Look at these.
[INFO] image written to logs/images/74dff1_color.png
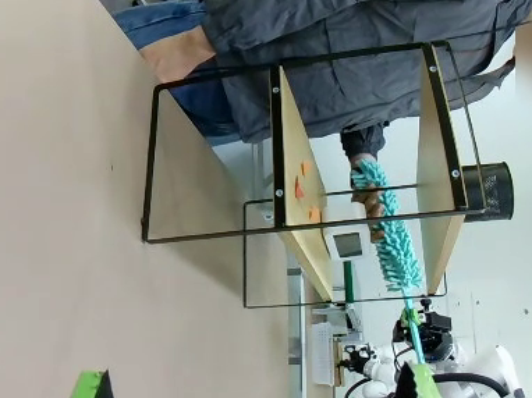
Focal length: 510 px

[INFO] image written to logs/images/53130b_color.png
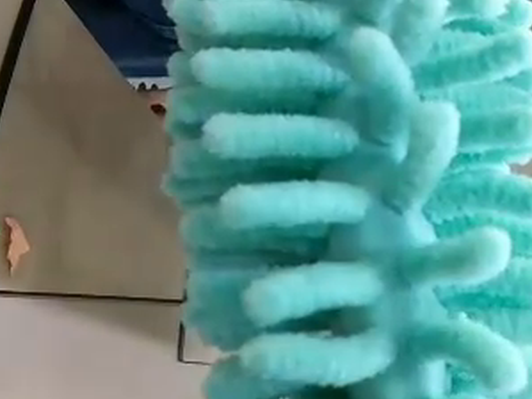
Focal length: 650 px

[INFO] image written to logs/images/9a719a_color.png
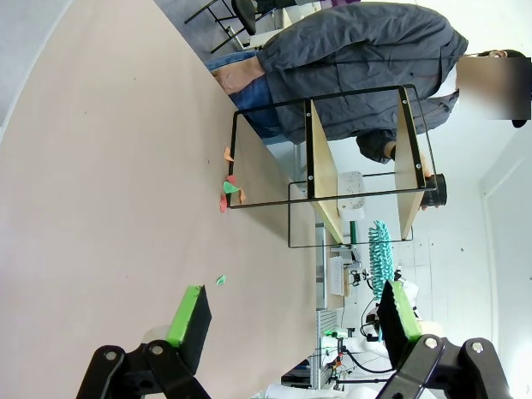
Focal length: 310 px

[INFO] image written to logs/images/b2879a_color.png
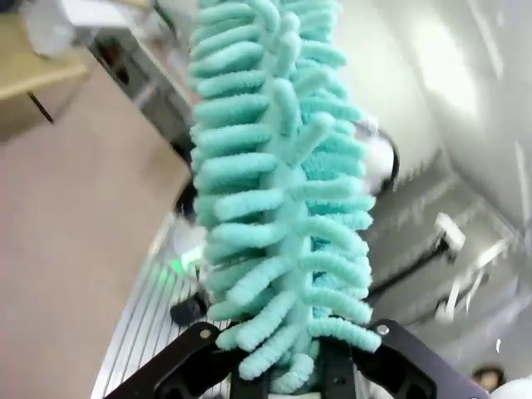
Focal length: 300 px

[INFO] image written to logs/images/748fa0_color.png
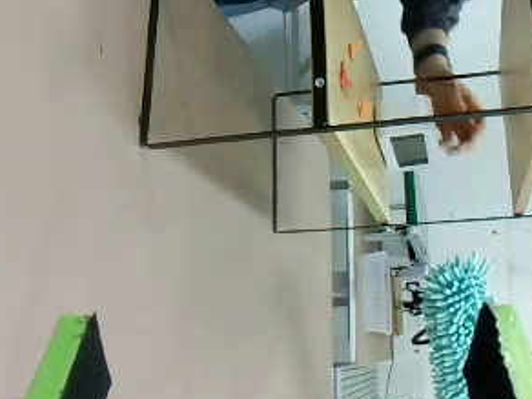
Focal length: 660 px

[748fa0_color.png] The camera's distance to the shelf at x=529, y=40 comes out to fifty centimetres.
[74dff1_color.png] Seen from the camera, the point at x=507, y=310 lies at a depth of three hundred thirty-nine centimetres.
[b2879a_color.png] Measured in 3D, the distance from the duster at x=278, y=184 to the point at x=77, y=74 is fifty-five centimetres.
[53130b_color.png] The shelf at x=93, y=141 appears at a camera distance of fifty-two centimetres.
